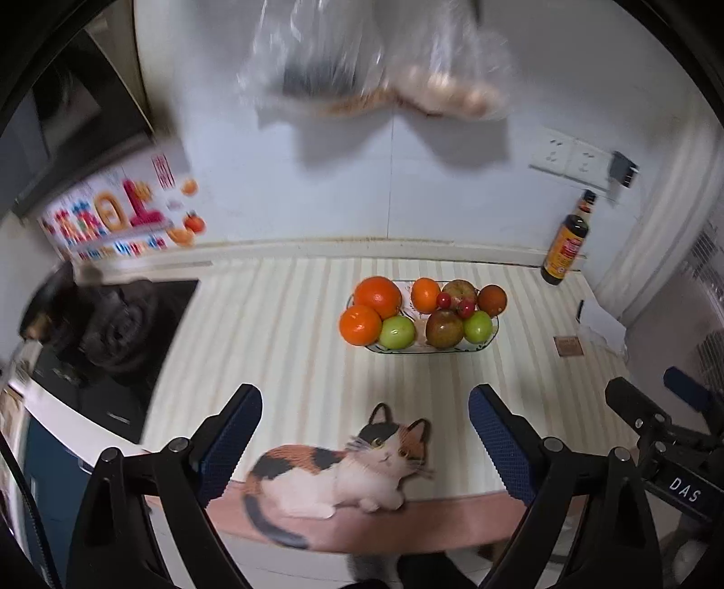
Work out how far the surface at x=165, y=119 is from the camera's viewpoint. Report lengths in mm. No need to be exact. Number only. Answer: 326
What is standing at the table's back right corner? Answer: A dark bottle with a label
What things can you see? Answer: There is a plate of fruit, a bottle, a striped table covering with a cat picture, a gas stove, hanging plastic bags, wall sockets and a black gripper.
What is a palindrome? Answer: A palindrome is a word or phrase that reads the same forwards and backwards, such as "level".
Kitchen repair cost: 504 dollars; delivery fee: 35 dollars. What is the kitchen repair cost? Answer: 504 dollars
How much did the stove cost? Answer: Can't tell from the photo
